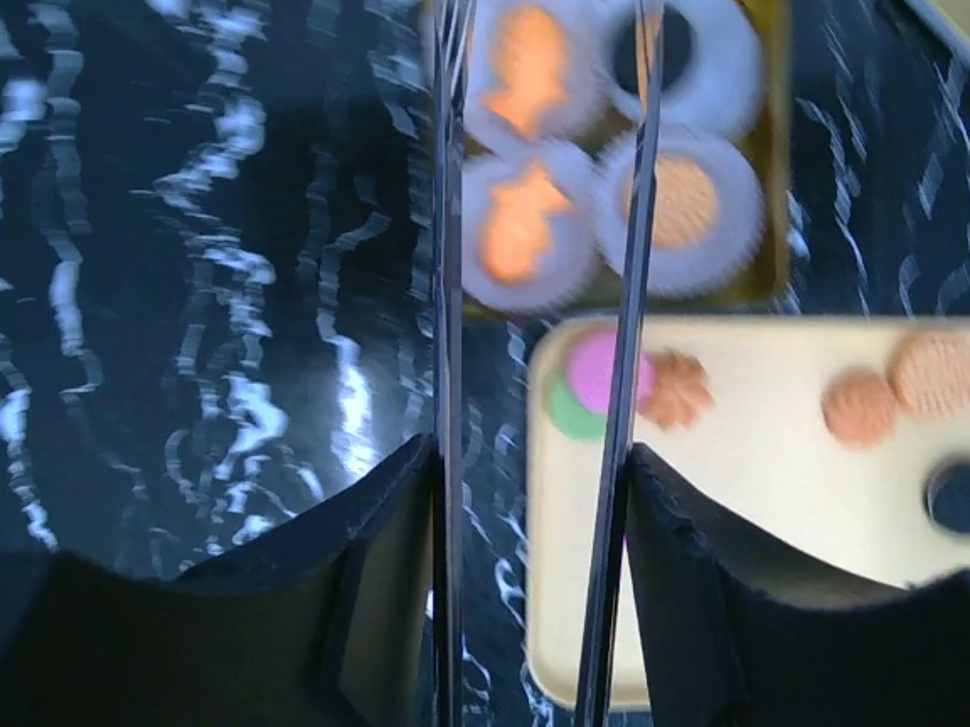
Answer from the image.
Where should a highlight box go to cover the orange round cookie at (859, 399), right or left?
(A) left
(B) right
B
In a left-to-right mirrored copy of this picture, which half holds the orange round cookie at (859, 399): left or right?
(A) right
(B) left
B
Swinging the camera left or right: which one points it more at the gold tin at (768, 4)?
(A) left
(B) right
B
